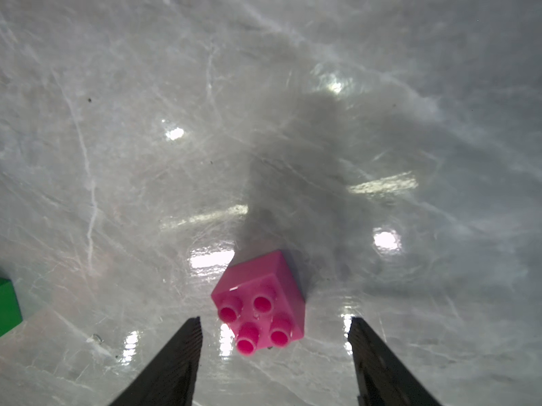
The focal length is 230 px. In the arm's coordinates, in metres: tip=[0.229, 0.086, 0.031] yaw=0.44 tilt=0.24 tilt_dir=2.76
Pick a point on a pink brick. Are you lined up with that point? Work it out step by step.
Pink brick: at (259, 304)
Going straight down, the gripper lands at: (277, 330)
Error right in the image ≈ -0.007 m
Error up in the image ≈ 0.011 m
Image right, in the arm's axes = (cos(yaw), sin(yaw)) = (cos(0.44), sin(0.44)) = (0.905, 0.426)
Image up, in the arm's axes = (-sin(yaw), cos(yaw)) = (-0.426, 0.905)
Move = error right × image right + error up × image up = -0.007 × (0.905, 0.426) + 0.011 × (-0.426, 0.905) = (-0.011, 0.007) m
New position = tip + move = (0.229, 0.086) + (-0.011, 0.007) = (0.218, 0.093) m
Length of the move = √((-0.011)² + 0.007²) = 0.013 m
Lined up (within 0.02 m)? 0.013 < 0.02, so yes
